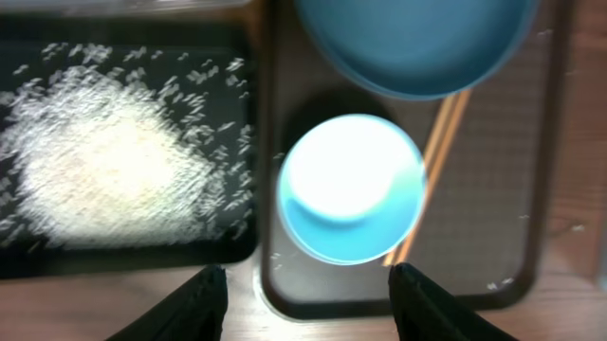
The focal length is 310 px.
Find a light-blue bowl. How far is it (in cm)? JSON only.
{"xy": [351, 186], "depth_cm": 29.2}
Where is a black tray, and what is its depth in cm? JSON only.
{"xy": [477, 247], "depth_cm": 32.4}
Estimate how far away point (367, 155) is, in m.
0.29
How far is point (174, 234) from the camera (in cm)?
27.2
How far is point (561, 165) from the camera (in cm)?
33.0
